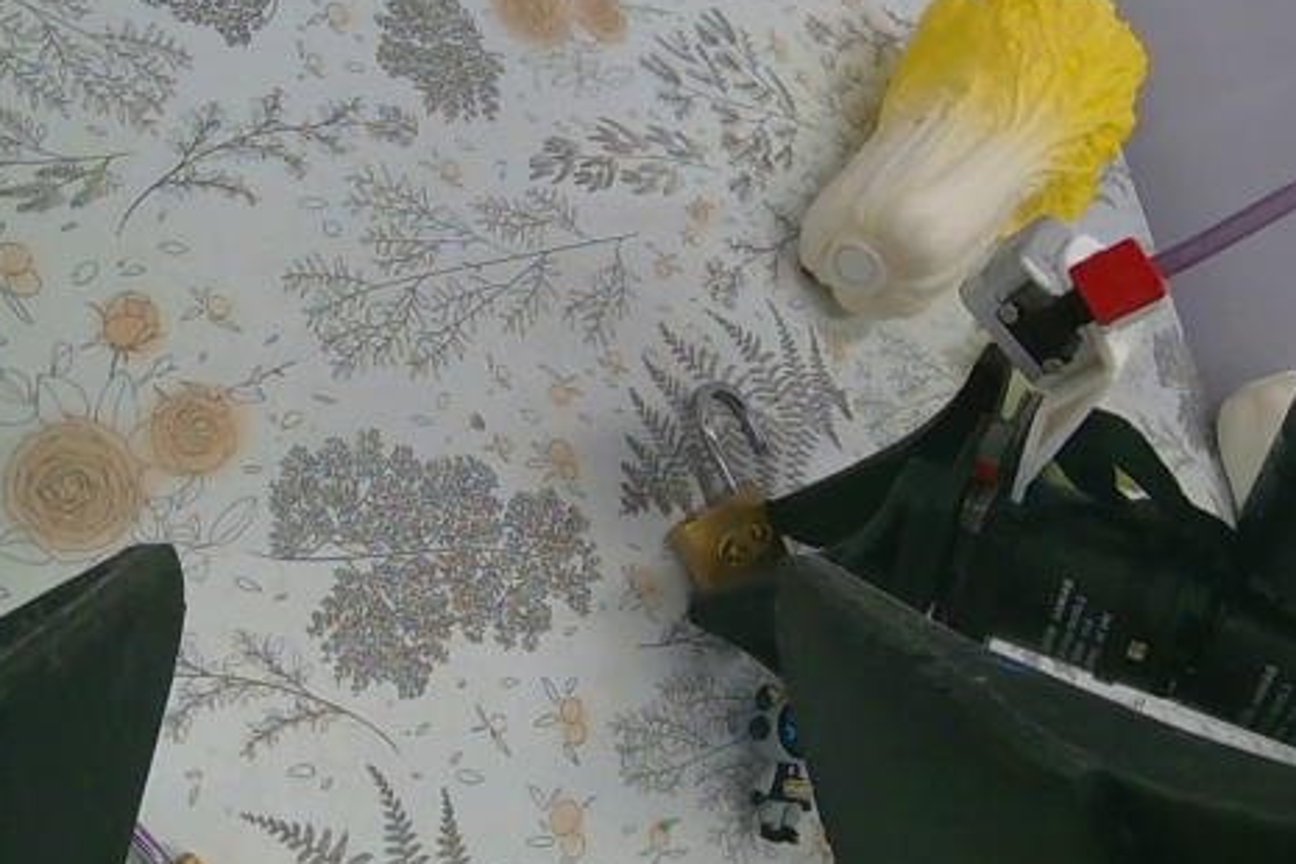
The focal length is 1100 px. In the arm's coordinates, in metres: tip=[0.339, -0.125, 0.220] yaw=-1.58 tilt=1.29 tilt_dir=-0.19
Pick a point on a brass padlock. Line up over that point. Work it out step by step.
Brass padlock: pixel (726, 542)
Spot straight below the gripper: (96, 712)
Error right in the picture ≈ 0.230 m
Error up in the picture ≈ 0.081 m
Picture right, in the arm's axes = (cos(yaw), sin(yaw)) = (cos(-1.58), sin(-1.58)) = (-0.009, -1.000)
Picture up, in the arm's axes = (-sin(yaw), cos(yaw)) = (1.000, -0.009)
Move = error right · picture right + error up · picture up = 0.230 · (-0.009, -1.000) + 0.081 · (1.000, -0.009) = (0.079, -0.231) m
Goal = tip + move = (0.339, -0.125) + (0.079, -0.231) = (0.418, -0.356) m
Distance to move = √(0.079² + (-0.231)²) = 0.244 m
Lined up already (within 0.02 m)? 0.244 ≥ 0.02, so no
